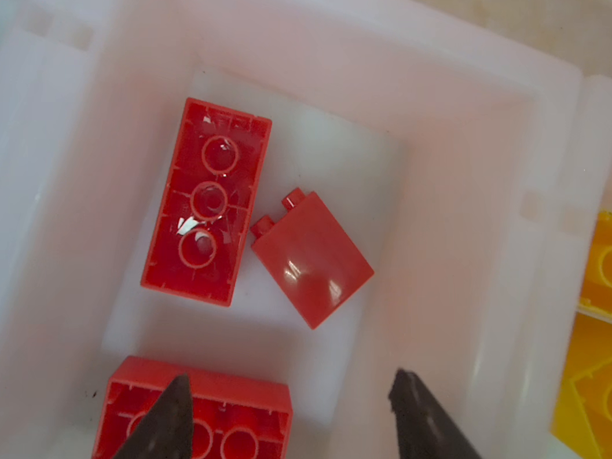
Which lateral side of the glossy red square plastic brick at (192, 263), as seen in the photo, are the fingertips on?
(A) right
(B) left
A
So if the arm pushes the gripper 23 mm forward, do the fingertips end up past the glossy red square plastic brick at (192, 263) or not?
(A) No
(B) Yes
A
